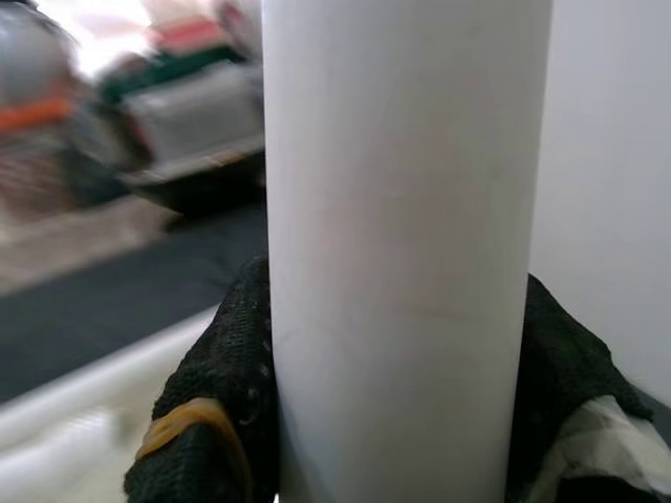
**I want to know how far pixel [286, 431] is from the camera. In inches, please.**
Pixel [286, 431] sits about 2.4 in away.

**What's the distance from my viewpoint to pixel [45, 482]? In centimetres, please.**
23.4 cm or so.

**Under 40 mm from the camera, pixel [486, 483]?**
no

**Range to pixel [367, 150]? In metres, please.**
It's roughly 0.051 m from the lens.

